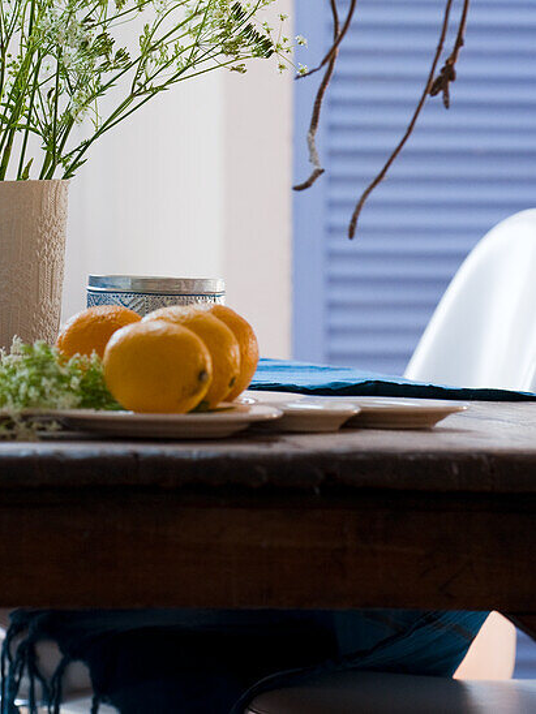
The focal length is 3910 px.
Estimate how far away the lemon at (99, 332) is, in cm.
294.1
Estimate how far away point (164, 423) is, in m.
2.810
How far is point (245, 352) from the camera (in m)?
2.919
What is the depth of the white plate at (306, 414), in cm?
288.1
